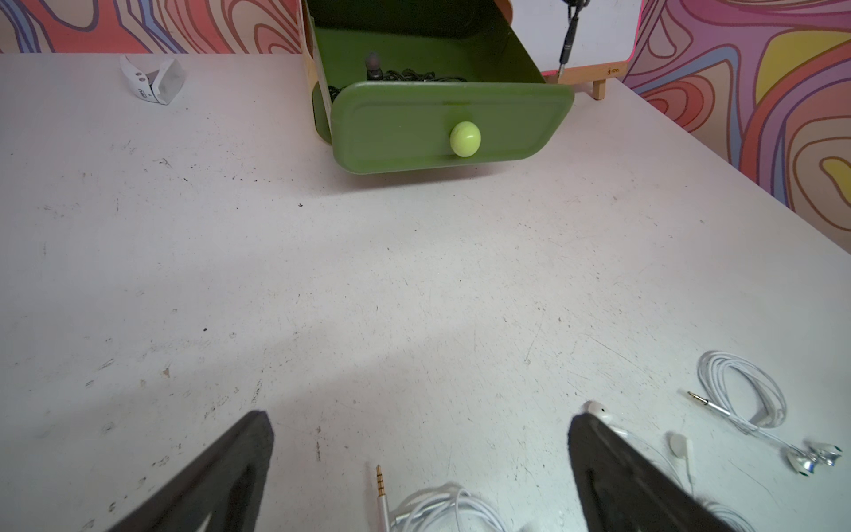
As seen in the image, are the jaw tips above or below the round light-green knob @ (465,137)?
Below.
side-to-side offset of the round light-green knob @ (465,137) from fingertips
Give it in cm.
Right 2.9 cm.
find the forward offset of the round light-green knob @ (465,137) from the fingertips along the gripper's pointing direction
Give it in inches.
6.9 in.
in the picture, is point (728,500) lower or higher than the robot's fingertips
Lower.
